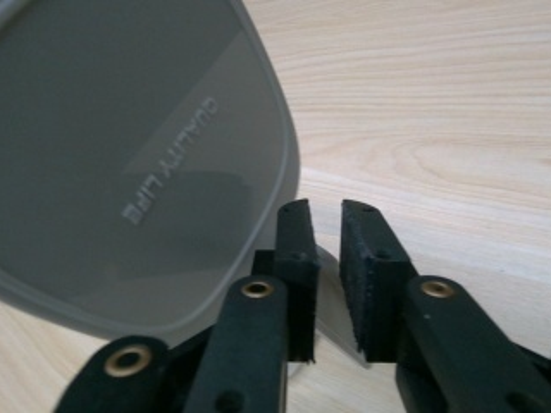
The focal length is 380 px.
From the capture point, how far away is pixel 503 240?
178 millimetres

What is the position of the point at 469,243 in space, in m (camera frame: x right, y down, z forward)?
(0.098, 0.019, 0.184)

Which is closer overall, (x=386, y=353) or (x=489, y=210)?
(x=386, y=353)

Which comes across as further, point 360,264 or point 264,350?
point 360,264

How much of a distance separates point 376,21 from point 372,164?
17.1 centimetres

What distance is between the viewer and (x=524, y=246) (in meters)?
0.17

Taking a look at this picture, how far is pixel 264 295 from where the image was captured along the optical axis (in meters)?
0.07

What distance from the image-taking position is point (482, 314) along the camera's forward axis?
6.2 centimetres

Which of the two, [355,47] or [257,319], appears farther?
[355,47]

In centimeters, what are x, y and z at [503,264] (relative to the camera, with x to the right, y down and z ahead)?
(10.8, 2.7, 17.2)

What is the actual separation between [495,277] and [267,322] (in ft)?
0.49

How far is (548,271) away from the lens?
0.16 m

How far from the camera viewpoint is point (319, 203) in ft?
0.79

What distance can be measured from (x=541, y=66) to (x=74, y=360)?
1.182 feet

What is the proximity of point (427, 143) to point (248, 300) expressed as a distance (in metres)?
0.20

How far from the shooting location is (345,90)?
29.7 centimetres

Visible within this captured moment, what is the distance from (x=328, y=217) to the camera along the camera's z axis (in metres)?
0.23

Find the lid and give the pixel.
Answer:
(100, 147)
